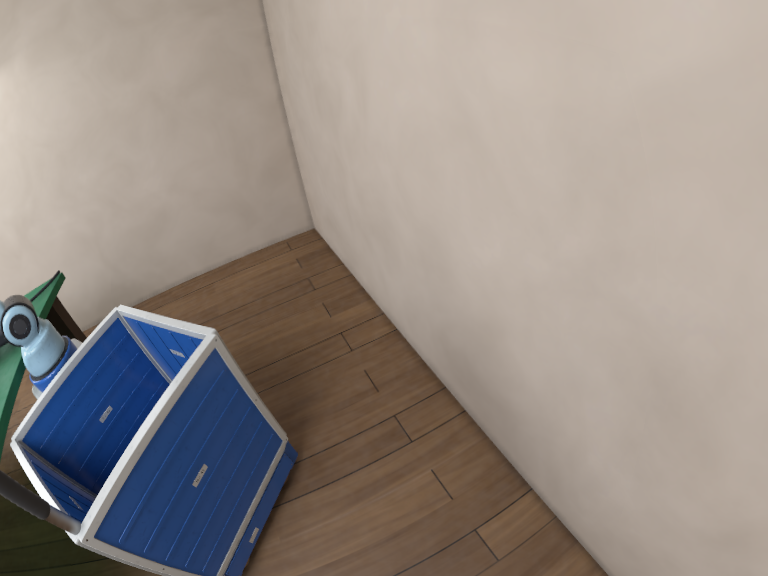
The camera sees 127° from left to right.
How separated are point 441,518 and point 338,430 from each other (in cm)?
50.1

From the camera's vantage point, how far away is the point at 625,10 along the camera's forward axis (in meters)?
0.243

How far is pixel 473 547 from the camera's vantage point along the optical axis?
82.0 cm

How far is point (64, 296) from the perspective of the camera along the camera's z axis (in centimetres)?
170.8

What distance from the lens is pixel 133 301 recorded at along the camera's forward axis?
202.8 cm

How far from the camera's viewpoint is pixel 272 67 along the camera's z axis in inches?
68.10

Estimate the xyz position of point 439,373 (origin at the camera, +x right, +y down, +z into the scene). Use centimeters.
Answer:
(21.7, 33.4, 131.8)

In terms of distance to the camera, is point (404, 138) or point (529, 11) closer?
point (529, 11)

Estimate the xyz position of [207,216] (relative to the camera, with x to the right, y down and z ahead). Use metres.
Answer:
(-1.151, -0.466, 2.035)

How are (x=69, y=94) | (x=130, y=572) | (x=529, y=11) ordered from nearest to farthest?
(x=529, y=11) < (x=130, y=572) < (x=69, y=94)

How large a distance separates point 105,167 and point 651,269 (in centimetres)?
243.7

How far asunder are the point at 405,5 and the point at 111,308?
2.543 metres

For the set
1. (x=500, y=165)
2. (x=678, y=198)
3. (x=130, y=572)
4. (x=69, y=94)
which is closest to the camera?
(x=678, y=198)

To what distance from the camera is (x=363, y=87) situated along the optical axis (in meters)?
0.923

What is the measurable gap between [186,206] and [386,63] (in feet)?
5.657

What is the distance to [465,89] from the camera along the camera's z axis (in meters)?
0.571

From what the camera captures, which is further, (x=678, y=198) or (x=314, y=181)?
(x=314, y=181)

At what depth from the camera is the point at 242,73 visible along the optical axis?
166.7cm

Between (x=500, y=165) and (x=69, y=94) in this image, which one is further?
(x=69, y=94)

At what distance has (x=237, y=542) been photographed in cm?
74.2

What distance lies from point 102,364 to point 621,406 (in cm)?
130.6

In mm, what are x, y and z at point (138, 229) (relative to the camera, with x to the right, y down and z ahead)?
(-1577, -376, 1825)

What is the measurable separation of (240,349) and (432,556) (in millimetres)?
1267
